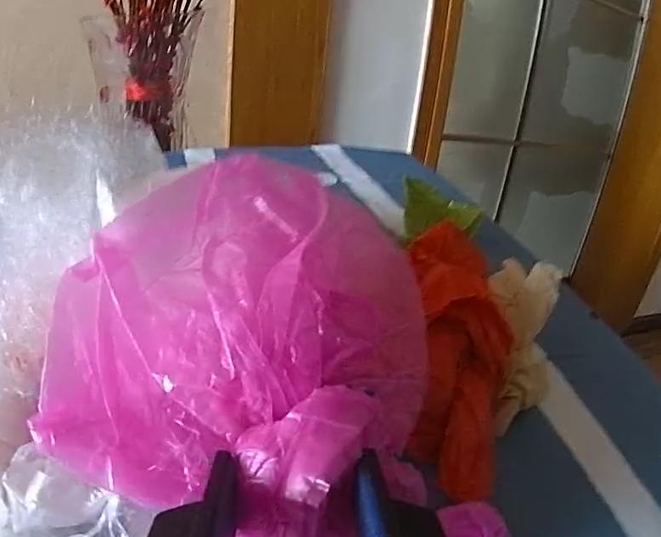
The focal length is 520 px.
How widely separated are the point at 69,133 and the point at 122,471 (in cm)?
15.7

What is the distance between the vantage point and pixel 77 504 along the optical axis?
12.1cm

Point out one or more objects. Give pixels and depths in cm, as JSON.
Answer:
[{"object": "beige bag", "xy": [529, 313], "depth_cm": 23.3}, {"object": "orange-red bag", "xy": [460, 338], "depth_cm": 19.5}, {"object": "crumpled pink plastic bag", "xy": [232, 313], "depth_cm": 12.6}]

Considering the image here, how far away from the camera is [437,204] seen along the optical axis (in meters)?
0.387

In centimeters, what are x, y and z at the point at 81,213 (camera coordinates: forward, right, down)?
(20.5, -10.6, -2.6)

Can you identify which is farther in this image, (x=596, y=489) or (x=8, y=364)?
(x=596, y=489)

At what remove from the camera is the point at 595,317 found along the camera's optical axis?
31.9 cm

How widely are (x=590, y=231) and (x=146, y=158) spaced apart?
5.946ft

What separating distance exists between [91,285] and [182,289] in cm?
2.6

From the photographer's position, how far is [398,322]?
15.3 centimetres

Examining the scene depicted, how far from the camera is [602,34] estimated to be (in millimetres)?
1350

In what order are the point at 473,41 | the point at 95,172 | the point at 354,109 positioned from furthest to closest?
1. the point at 473,41
2. the point at 354,109
3. the point at 95,172

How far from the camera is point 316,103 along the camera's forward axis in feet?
2.939

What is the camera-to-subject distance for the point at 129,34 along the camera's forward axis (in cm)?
46.5

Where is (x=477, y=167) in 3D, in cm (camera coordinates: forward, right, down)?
(147.0, 42.8, -30.2)

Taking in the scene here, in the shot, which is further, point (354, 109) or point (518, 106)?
point (518, 106)

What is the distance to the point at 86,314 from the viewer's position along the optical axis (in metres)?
0.127

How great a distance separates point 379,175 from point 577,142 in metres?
1.340
